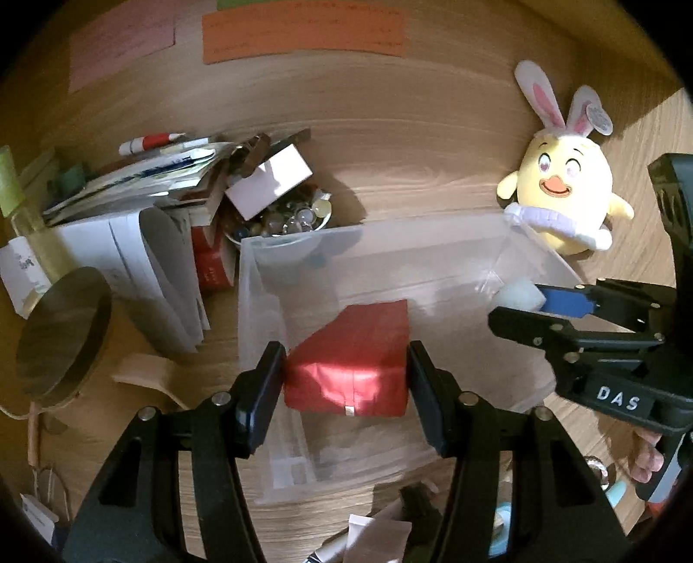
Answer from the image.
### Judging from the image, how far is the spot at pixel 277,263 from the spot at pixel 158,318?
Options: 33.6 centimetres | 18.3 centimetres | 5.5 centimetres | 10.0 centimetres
10.0 centimetres

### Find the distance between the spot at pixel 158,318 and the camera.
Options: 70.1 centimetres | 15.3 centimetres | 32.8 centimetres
15.3 centimetres

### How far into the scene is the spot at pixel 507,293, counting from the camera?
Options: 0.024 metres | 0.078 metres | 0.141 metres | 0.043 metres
0.141 metres

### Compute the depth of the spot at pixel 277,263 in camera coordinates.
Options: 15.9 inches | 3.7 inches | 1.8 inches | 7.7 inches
7.7 inches

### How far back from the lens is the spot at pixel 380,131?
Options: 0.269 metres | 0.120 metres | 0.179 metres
0.269 metres

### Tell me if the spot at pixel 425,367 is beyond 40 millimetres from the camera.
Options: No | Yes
Yes

